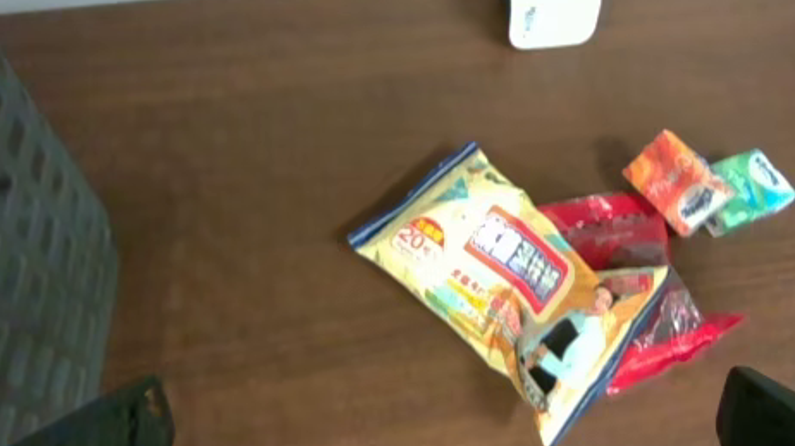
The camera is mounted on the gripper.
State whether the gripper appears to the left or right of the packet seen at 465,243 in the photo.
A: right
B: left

B: left

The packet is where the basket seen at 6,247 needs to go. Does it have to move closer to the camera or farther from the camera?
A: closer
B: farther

B: farther

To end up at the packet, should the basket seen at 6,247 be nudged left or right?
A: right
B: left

A: right

